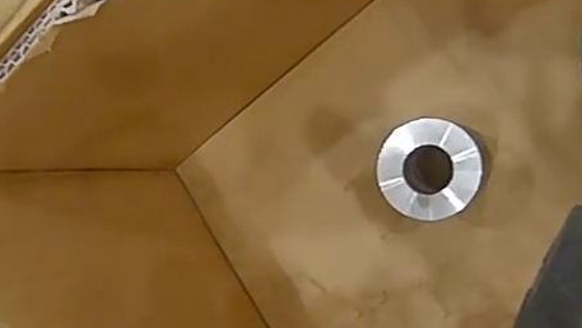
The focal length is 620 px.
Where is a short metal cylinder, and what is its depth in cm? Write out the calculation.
Pixel: (432, 166)
Endpoints: (392, 131), (467, 206)
Size in pixels = √((467 − 392)² + (206 − 131)²) = 106 px
True size ≈ 3.9 cm
Distance = focal length × true size ÷ size in pixels = 620 × 3.9 ÷ 106 = 22.8 cm
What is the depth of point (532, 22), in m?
0.253
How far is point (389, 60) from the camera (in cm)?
28.0
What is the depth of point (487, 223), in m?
0.267
